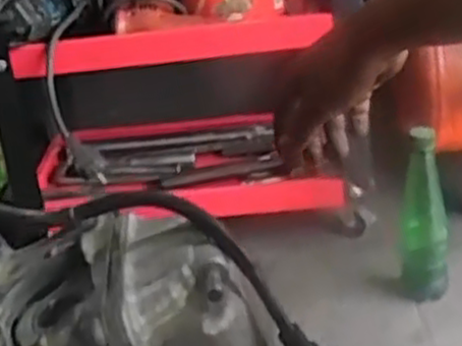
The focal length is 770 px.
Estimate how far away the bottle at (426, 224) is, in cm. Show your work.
Endpoints: (424, 126), (423, 301)
Real size ≈ 20.7 cm
Size in pixels = √((424 - 423)² + (301 - 126)²) = 175 px
Distance = focal length · real size / size in pixels = 770 · 20.7 / 175 = 91.1 cm
